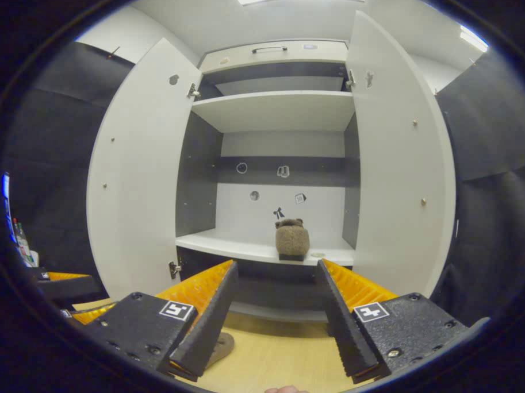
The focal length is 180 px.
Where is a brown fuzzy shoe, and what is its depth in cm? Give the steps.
Pixel: (292, 240)
Edge pixels: (275, 239), (309, 239)
Apparent size = 309 - 275 = 34 px
Actual size ≈ 6.6 cm
Depth = focal length * actual size / apparent size = 180 * 6.6 / 34 = 34.9 cm
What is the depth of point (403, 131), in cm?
18.0
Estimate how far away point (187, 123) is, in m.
0.467
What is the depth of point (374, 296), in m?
0.080
